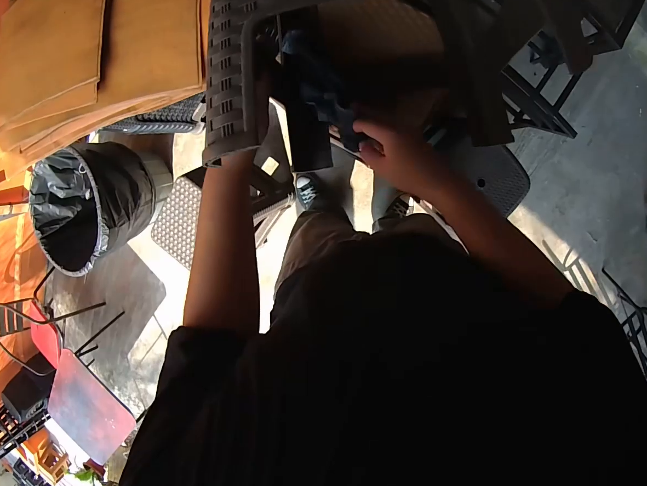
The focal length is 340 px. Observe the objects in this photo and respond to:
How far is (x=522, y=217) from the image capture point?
55.60 inches

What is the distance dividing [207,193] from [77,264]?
1.268m

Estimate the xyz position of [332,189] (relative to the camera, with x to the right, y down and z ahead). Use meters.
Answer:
(0.039, -0.243, 1.526)

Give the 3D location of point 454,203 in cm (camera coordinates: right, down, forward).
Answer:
(17.0, -5.3, 41.4)

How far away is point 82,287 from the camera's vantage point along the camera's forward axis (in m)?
2.028

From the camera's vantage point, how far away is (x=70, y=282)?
202.9 cm

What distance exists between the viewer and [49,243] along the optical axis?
1264mm

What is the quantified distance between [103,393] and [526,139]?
245.6cm

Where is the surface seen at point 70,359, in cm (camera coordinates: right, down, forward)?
(-133.8, 57.7, 131.5)

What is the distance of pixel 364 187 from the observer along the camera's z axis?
5.001ft

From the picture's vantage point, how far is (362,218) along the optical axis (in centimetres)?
154.5

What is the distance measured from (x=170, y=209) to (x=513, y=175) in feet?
3.645

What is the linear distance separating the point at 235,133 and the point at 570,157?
167.9 centimetres

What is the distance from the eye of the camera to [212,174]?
404mm

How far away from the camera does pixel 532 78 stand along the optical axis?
1.173 metres

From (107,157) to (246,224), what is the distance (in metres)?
1.184

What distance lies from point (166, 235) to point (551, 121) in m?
1.221

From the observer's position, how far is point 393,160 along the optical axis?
42.1 centimetres
